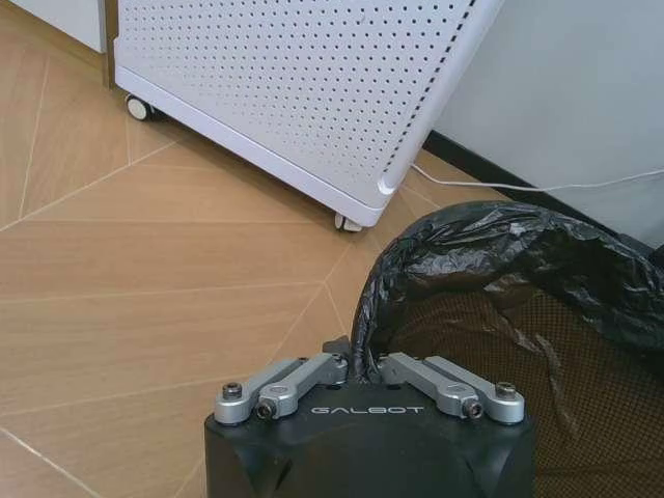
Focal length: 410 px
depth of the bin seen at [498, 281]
Approx. 9.8 in.
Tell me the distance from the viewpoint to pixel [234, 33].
Approx. 23.8 in.
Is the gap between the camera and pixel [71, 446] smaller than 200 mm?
No.
